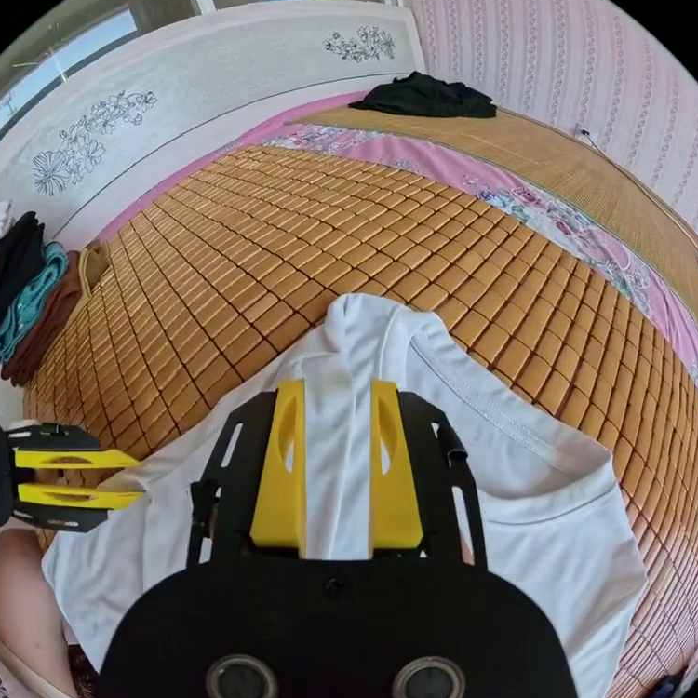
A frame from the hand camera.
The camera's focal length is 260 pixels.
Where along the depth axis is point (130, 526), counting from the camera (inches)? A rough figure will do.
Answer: about 6 in
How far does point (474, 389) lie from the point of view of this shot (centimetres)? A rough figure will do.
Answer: about 19 cm
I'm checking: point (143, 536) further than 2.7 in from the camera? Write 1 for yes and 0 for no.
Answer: 1
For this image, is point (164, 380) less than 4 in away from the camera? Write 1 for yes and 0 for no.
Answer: 0
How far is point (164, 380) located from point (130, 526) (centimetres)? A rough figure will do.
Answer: about 15 cm
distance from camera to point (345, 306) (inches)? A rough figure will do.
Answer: about 9 in
